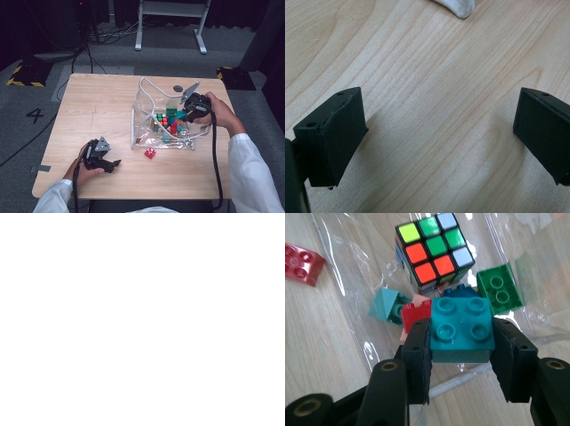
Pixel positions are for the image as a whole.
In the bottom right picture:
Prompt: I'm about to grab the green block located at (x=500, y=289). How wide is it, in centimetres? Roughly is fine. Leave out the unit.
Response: 3

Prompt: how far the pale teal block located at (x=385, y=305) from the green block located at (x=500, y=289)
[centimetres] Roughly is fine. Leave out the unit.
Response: 11

